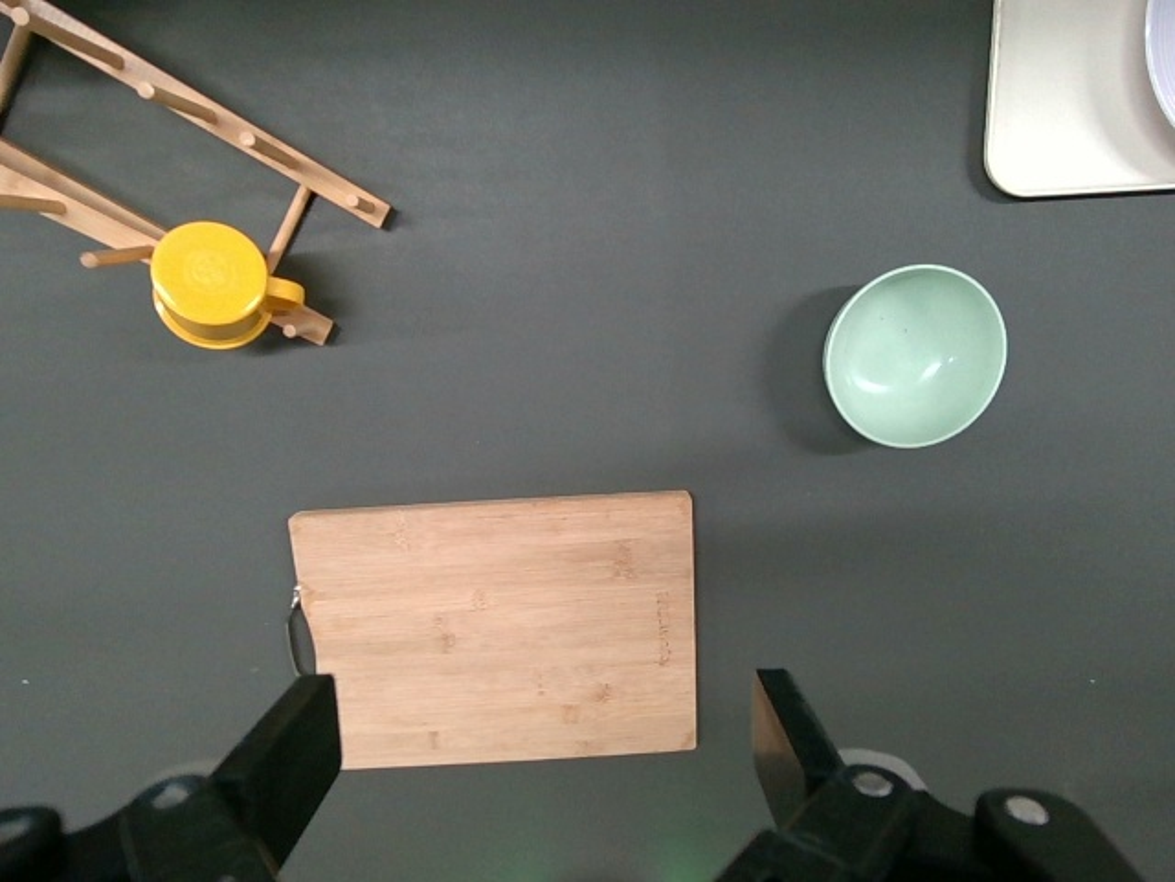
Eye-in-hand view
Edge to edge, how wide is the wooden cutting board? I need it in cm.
32.3 cm
